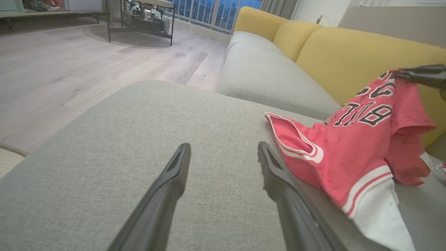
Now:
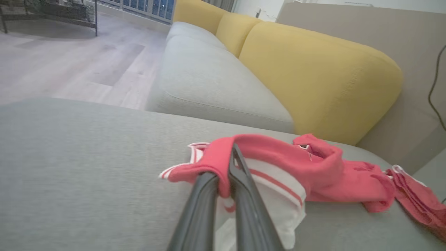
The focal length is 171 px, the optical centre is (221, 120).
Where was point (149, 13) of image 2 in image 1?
[213, 25]
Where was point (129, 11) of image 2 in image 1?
[195, 24]
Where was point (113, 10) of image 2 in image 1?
[183, 23]
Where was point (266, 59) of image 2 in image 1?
[325, 62]
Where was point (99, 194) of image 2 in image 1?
[207, 128]
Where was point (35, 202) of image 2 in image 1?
[175, 125]
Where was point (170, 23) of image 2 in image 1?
[230, 33]
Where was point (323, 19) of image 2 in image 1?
[391, 22]
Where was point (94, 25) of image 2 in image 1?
[170, 36]
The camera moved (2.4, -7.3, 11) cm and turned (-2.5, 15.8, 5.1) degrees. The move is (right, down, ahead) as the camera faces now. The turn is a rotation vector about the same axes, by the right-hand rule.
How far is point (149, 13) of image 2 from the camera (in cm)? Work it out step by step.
In image 1: (213, 25)
Lens distortion: small
With the camera's turn undone = (213, 25) rotated by (2.5, -15.8, -5.1) degrees = (153, 12)
Shift in x = 153 - 149 = 4 px, too small to triangulate
Depth by eye: about 275.8 cm
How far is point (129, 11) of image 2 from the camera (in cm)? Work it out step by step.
In image 1: (195, 24)
Lens distortion: small
With the camera's turn undone = (195, 24) rotated by (2.5, -15.8, -5.1) degrees = (132, 9)
Shift in x = 132 - 129 = 3 px, too small to triangulate
Depth by eye: about 266.7 cm
